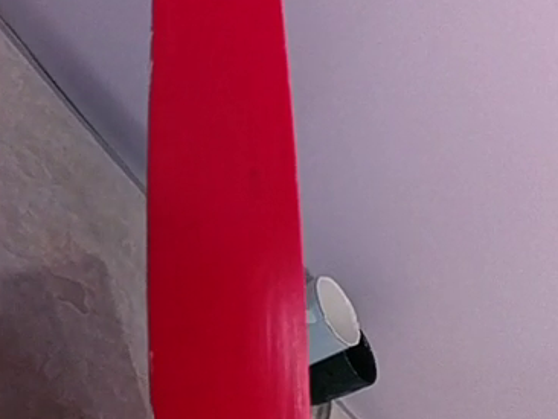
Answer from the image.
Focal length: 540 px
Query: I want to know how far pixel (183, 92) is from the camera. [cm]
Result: 7.2cm
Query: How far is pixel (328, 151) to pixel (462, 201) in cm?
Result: 16.8cm
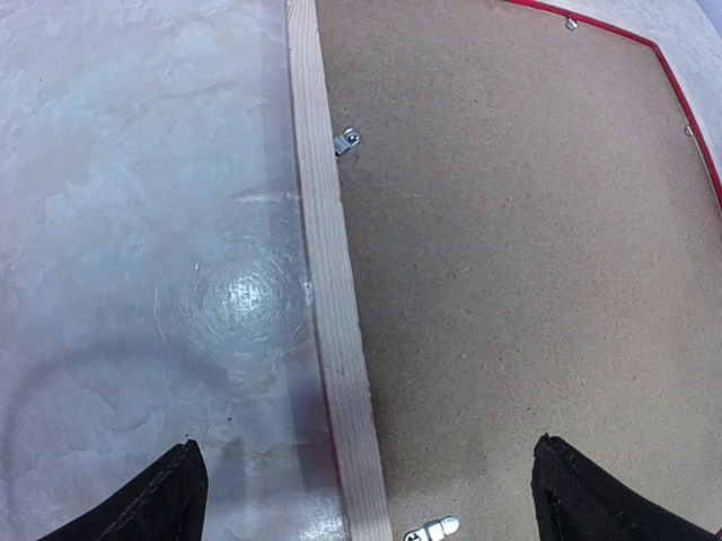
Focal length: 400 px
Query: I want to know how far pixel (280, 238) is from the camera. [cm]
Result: 16.6cm
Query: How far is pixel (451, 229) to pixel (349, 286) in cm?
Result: 5.5cm
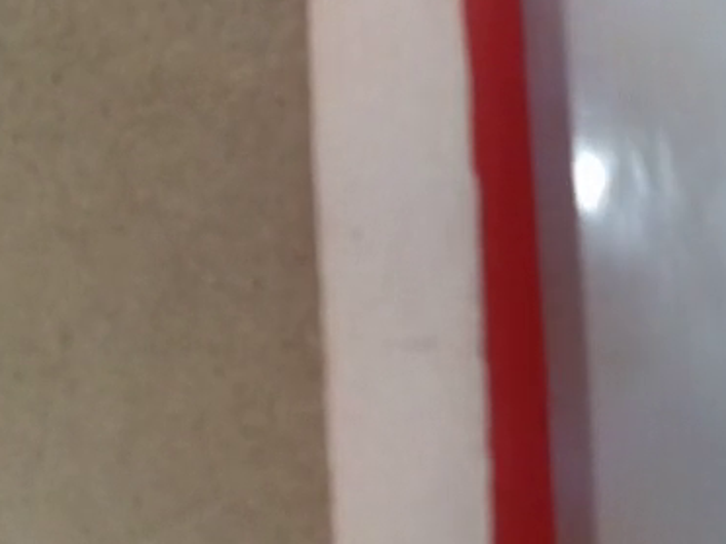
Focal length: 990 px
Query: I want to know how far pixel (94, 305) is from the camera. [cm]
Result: 11.7cm
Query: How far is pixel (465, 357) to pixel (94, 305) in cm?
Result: 5.0cm
